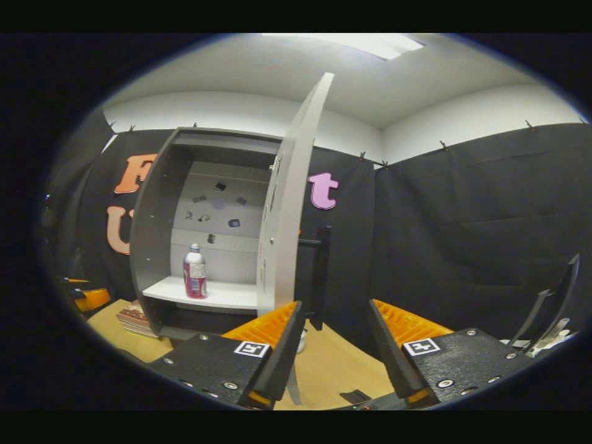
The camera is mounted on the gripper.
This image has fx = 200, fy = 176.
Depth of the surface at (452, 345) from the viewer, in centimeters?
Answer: About 4.6 centimeters.
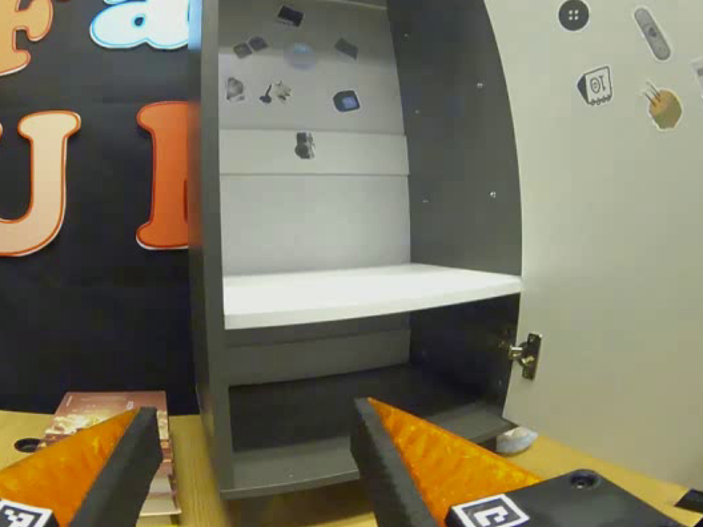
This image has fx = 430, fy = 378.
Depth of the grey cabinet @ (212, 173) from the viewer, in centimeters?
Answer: About 31.6 centimeters.
